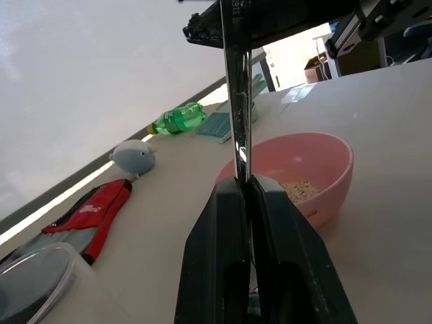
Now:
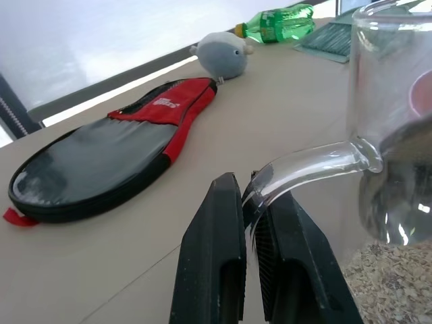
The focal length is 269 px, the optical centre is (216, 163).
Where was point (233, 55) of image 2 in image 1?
[141, 156]
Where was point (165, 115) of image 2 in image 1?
[88, 219]
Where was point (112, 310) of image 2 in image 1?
out of view
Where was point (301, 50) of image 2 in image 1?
[196, 136]
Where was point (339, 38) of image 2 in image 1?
[218, 124]
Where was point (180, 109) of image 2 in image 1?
[101, 211]
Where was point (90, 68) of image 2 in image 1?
[26, 186]
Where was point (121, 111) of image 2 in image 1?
[54, 224]
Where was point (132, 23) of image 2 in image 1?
[61, 140]
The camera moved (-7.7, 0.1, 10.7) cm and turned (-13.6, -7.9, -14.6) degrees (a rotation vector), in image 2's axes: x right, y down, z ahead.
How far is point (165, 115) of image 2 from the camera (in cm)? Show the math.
In image 1: (88, 219)
Lens distortion: small
Corrected for the turn = (88, 219) rotated by (13.6, 7.9, 14.6) degrees = (130, 126)
Disparity in x = 130 - 165 = -35 px
Pixels from centre = 130 - 216 = -86 px
Depth = (focal length · move right - pixels from centre · move ahead) / disparity = (269 · (-7.7) - (-86) · 10.7) / (-35) = (-2071.3 - (-920.2)) / (-35) = -1151.1 / (-35) = 32.9 cm
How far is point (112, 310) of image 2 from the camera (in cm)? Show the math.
In image 1: out of view, so can't triangulate
Depth by eye ≈ 15.3 cm
